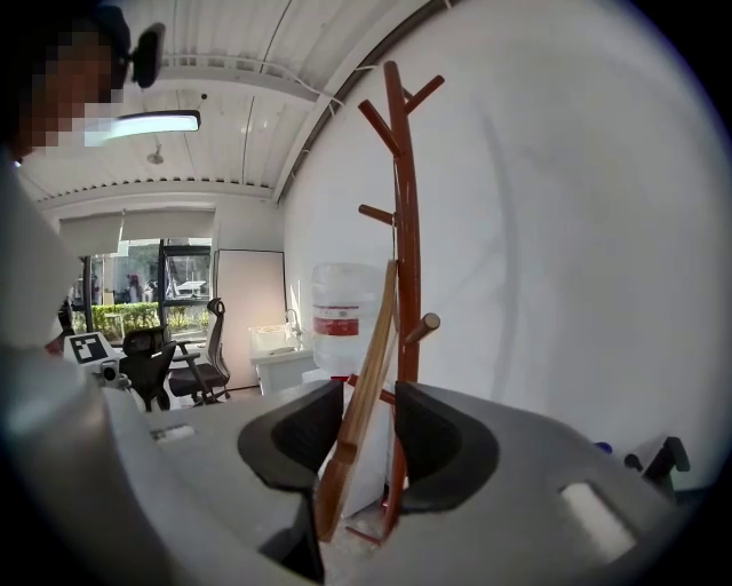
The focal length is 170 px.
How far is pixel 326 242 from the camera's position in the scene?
1144 mm

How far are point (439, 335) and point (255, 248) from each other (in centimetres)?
299.2

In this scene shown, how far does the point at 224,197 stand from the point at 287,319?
2.416 meters

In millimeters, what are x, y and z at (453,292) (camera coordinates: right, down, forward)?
(244, 4, 452)

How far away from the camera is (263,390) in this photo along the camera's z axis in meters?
0.985

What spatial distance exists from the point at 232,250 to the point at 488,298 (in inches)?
110.06

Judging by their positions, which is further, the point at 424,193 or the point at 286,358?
the point at 286,358

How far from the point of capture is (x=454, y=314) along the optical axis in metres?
0.449

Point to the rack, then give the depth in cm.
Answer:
(406, 228), 22.8 cm

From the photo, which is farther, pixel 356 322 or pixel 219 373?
pixel 219 373

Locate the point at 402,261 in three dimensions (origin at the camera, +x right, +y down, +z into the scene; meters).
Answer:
(0.049, -0.040, 0.232)

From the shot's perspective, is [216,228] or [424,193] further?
[216,228]

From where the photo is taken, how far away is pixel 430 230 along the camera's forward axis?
50.2cm

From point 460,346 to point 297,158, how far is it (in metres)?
2.544

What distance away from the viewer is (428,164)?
0.480 meters

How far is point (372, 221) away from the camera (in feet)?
2.415

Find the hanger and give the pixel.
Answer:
(367, 377)

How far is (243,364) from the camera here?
6.225 feet

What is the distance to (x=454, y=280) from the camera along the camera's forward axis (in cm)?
44.8
